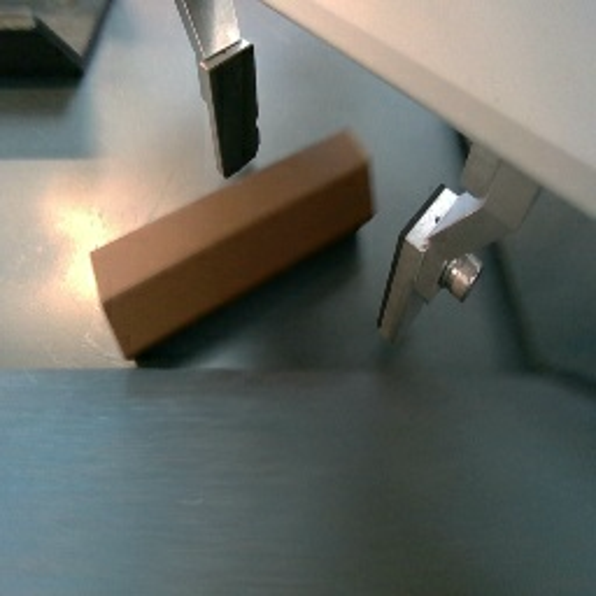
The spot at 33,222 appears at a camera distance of one hundred sixty-one millimetres.
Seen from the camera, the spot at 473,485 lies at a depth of seventy-two millimetres.
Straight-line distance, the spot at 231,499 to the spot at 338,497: twenty-one millimetres.
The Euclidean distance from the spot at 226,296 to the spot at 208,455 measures fifty-three millimetres.
